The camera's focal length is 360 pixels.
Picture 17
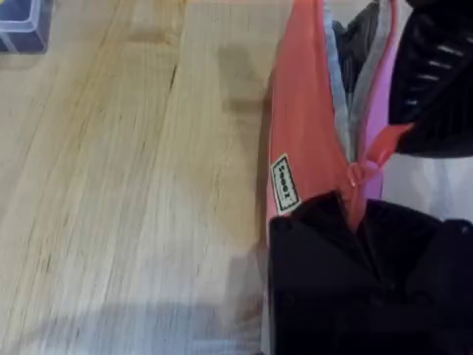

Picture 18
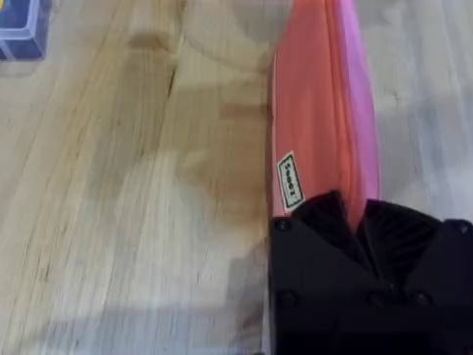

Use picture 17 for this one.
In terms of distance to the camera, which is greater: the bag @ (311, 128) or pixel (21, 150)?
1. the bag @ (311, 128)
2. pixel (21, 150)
2
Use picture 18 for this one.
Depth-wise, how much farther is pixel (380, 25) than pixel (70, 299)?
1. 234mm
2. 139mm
2
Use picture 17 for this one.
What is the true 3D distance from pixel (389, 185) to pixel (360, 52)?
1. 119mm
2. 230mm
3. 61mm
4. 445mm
1
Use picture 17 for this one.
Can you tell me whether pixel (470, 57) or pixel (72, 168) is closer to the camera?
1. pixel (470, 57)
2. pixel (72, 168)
1
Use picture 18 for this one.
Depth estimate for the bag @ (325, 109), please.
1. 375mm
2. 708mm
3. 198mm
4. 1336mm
3
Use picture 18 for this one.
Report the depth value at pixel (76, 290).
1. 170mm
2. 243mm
2
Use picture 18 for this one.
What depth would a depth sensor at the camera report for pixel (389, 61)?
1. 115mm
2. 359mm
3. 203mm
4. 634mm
2
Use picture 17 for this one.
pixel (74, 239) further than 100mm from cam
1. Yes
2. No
1
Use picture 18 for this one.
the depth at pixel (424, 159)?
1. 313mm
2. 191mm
1
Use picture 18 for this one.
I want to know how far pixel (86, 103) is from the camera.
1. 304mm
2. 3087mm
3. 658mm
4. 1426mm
1
